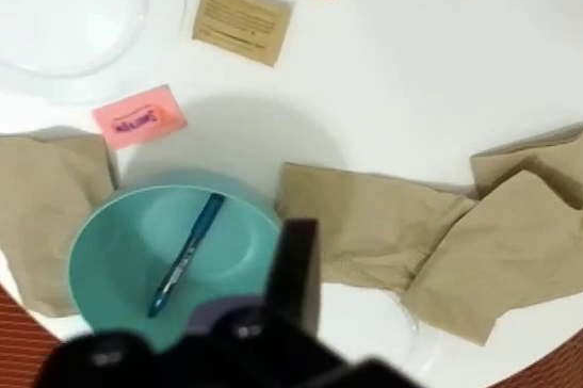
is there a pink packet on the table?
yes, there's a small pink packet lying on the table.
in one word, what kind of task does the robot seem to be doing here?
pick-and-place
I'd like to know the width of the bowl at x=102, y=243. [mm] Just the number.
165
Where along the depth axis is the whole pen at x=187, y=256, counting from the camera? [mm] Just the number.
635
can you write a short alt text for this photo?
a dark gripper over a white table with a teal bowl, brown napkins and small paper packets.
